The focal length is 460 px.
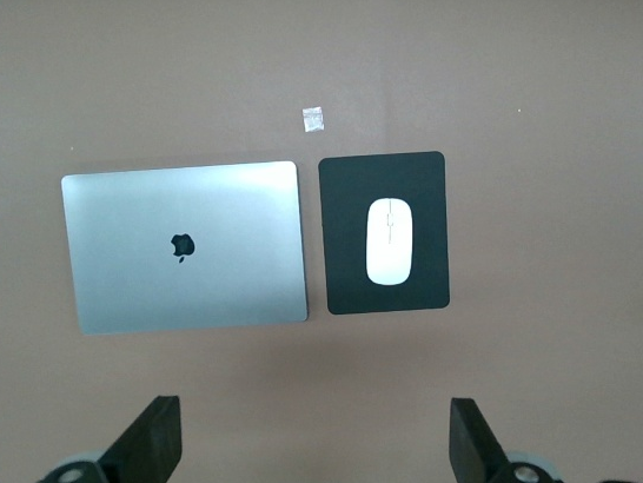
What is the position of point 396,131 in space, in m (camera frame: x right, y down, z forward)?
(0.096, -0.142, 0.581)

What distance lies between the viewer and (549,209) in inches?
22.96

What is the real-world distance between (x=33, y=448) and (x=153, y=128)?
47.4 cm

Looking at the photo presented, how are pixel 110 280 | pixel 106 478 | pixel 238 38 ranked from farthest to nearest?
pixel 110 280, pixel 238 38, pixel 106 478

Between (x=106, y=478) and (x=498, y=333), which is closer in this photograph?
(x=106, y=478)

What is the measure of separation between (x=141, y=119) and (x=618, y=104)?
615 mm

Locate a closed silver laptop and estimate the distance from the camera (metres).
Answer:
[184,245], 0.603 metres

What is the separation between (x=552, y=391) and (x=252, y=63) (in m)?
0.595

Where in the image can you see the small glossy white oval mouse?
(391,240)

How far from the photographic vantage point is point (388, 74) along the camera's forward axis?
57.3cm

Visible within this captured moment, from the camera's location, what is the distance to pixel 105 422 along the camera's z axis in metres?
0.646

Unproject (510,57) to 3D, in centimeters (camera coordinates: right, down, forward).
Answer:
(24.0, -23.5, 56.3)

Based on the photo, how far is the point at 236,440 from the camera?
64.1cm

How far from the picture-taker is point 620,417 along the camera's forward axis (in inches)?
24.09

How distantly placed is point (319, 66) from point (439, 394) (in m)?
0.463

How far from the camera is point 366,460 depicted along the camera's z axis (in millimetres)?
636

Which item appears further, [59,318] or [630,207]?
[59,318]

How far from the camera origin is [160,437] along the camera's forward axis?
0.139 meters

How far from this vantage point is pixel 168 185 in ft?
1.953
